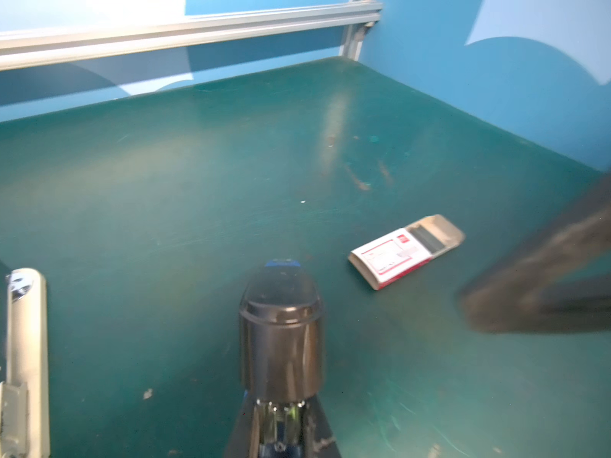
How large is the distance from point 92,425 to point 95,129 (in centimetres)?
35.4

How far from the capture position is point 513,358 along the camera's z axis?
21.1 centimetres

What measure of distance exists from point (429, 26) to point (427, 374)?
604mm

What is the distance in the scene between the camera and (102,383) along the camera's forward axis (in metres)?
0.151

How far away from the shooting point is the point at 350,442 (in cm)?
15.5

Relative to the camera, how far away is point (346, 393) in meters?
0.174

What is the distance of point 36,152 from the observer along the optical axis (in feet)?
0.958

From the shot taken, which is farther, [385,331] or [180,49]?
[180,49]

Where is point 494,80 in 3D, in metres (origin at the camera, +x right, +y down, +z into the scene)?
(0.322, -0.238, 0.509)

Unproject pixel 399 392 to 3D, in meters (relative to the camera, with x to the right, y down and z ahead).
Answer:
(0.065, 0.107, 0.180)

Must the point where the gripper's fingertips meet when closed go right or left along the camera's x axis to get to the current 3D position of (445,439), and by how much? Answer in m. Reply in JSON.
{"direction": "right", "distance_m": 0.101}

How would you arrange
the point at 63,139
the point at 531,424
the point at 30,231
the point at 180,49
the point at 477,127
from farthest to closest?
the point at 477,127 > the point at 180,49 > the point at 63,139 > the point at 30,231 > the point at 531,424

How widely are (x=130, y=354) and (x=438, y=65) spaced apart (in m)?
0.663

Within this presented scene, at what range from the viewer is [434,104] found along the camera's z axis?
1.718 feet

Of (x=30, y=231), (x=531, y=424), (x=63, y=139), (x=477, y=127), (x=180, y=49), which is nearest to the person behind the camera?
(x=531, y=424)

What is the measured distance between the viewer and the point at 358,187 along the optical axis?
32.7cm

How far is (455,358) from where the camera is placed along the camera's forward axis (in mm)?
204

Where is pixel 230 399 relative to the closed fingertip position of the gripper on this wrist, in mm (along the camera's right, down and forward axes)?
(-38, 48, 69)

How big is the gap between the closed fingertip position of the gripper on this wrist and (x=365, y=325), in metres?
0.134

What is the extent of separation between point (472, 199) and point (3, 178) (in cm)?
54.8

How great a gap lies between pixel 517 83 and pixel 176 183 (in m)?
0.562

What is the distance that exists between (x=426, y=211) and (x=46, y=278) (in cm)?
38.0

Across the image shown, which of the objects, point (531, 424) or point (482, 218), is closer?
point (531, 424)

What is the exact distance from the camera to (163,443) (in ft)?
0.449

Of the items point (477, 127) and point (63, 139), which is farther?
point (477, 127)

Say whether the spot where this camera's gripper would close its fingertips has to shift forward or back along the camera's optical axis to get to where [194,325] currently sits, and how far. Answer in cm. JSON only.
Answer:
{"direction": "forward", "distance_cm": 9.7}

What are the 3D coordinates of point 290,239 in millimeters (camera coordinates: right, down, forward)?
(-17, 12, 256)
